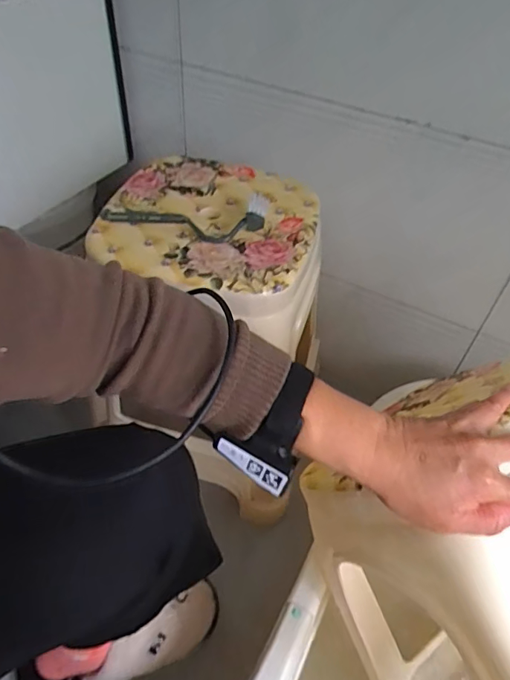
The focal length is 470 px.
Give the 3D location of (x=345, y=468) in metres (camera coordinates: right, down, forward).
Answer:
(0.067, 0.096, 0.349)

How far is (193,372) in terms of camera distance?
330mm

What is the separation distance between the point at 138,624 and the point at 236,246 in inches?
19.66

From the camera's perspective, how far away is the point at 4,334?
0.269m

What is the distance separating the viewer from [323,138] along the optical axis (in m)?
0.784

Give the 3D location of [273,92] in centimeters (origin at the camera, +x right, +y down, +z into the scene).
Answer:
(3.0, -41.0, 77.5)

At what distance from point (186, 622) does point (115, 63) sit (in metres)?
1.194

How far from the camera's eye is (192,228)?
59.8 centimetres

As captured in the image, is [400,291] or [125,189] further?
[400,291]

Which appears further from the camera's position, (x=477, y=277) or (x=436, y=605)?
(x=477, y=277)

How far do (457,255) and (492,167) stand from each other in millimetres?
154

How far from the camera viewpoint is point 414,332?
87.4 cm

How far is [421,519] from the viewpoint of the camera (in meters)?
0.341

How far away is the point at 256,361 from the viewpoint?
34.0 centimetres

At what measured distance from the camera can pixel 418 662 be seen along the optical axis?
63.3 centimetres

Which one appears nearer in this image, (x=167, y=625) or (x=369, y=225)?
(x=167, y=625)

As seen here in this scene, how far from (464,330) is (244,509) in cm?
49.6

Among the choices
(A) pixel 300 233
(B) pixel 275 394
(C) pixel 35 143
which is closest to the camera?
(B) pixel 275 394

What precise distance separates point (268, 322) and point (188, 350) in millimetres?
249

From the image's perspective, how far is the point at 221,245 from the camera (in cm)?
58.5

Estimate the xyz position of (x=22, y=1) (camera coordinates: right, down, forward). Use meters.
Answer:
(-0.366, -0.532, 0.736)

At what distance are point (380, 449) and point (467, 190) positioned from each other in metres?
0.521

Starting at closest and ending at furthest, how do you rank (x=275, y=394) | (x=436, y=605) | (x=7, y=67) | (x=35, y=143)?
(x=275, y=394), (x=436, y=605), (x=7, y=67), (x=35, y=143)
